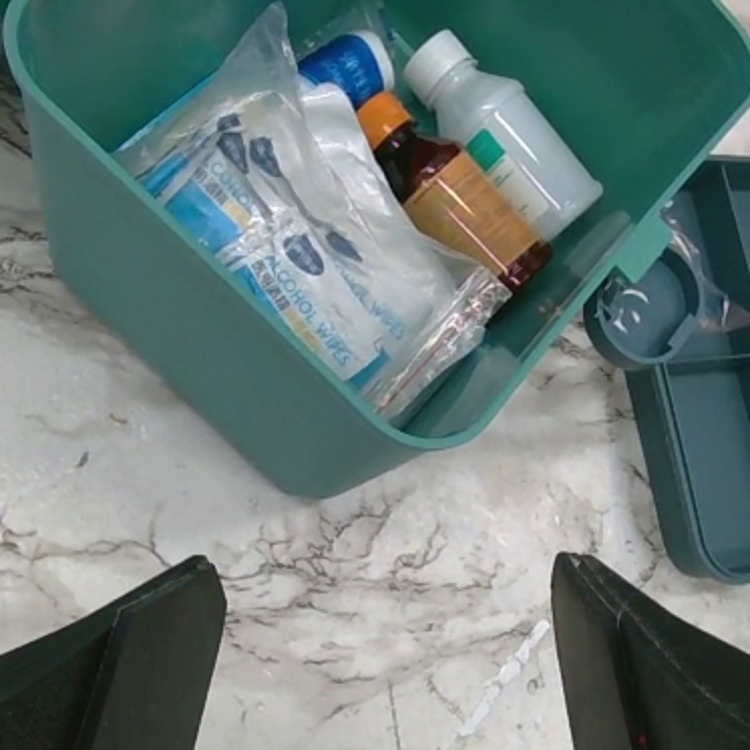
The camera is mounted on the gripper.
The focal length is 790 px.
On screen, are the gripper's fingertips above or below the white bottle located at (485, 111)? below
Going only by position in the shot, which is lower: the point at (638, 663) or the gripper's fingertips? the point at (638, 663)
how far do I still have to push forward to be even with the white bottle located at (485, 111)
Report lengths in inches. 9.9 in
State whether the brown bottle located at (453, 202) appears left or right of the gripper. right
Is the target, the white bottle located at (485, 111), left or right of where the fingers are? right
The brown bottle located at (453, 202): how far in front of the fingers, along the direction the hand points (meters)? 0.208 m
